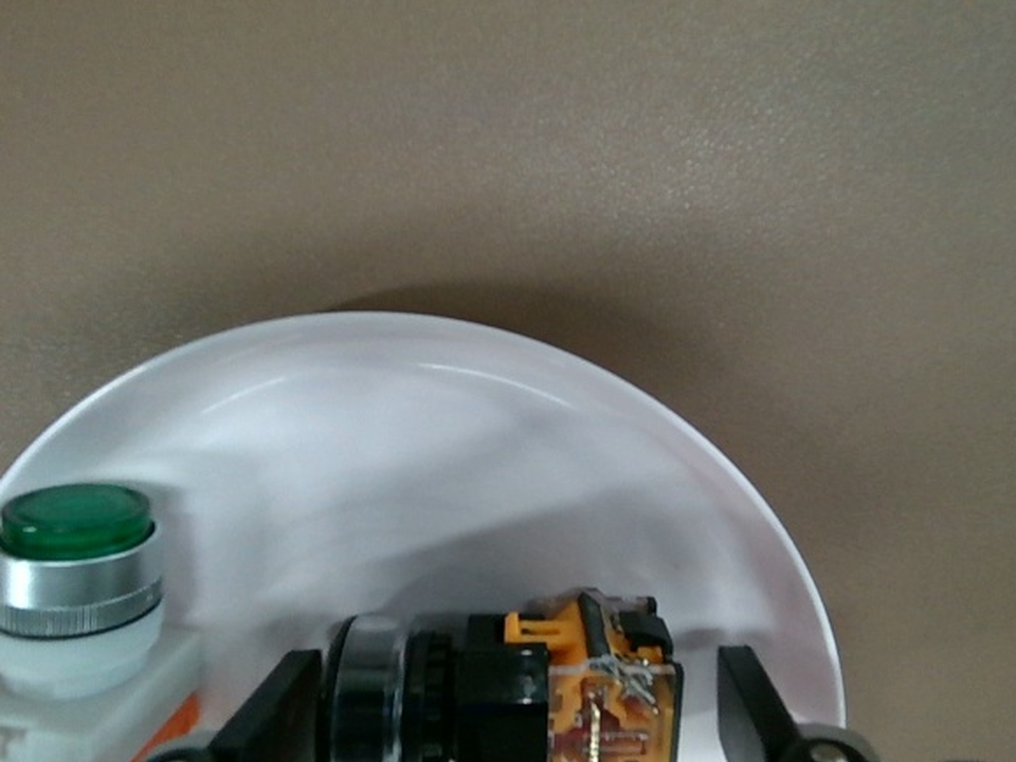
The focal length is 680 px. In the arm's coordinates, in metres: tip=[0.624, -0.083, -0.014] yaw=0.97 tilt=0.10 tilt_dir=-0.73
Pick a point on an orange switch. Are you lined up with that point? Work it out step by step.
Orange switch: at (499, 720)
Going straight down, the gripper lands at: (520, 660)
Offset right in the image ≈ -0.001 m
Offset up in the image ≈ 0.009 m, after correcting for the viewing angle (in raw pixels, the point is below the landing spot)
Image right, in the arm's axes = (cos(yaw), sin(yaw)) = (cos(0.97), sin(0.97)) = (0.565, 0.825)
Image up, in the arm's axes = (-sin(yaw), cos(yaw)) = (-0.825, 0.565)
Move = offset right × image right + offset up × image up = -0.001 × (0.565, 0.825) + 0.009 × (-0.825, 0.565) = (-0.008, 0.004) m
Target = tip + move = (0.624, -0.083) + (-0.008, 0.004) = (0.616, -0.079) m
Length of the move = √((-0.008)² + 0.004²) = 0.009 m
Lined up (within 0.02 m)? 0.009 < 0.02, so yes
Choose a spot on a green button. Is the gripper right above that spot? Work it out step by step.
Green button: at (74, 569)
Going straight down, the gripper lands at: (520, 660)
Offset right in the image ≈ -0.077 m
Offset up in the image ≈ 0.040 m
Image right, in the arm's axes = (cos(yaw), sin(yaw)) = (cos(0.97), sin(0.97)) = (0.565, 0.825)
Image up, in the arm's axes = (-sin(yaw), cos(yaw)) = (-0.825, 0.565)
Move = offset right × image right + offset up × image up = -0.077 × (0.565, 0.825) + 0.040 × (-0.825, 0.565) = (-0.077, -0.041) m
Target = tip + move = (0.624, -0.083) + (-0.077, -0.041) = (0.547, -0.124) m
Length of the move = √((-0.077)² + (-0.041)²) = 0.087 m
Lined up (within 0.02 m)? 0.087 ≥ 0.02, so no
